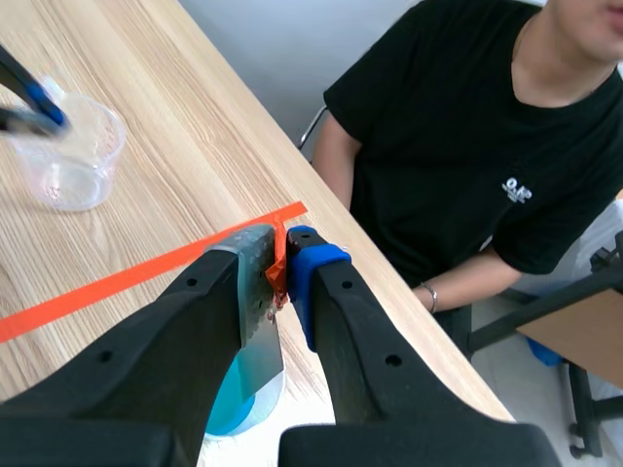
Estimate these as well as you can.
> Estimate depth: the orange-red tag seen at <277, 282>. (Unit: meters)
It's about 0.119 meters away.
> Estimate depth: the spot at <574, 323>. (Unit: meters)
It's about 1.083 meters away.
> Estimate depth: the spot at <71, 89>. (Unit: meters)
It's about 0.476 meters away.
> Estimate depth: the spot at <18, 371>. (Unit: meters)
It's about 0.304 meters away.
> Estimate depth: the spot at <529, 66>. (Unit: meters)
It's about 0.529 meters away.
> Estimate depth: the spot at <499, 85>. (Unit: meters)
It's about 0.559 meters away.
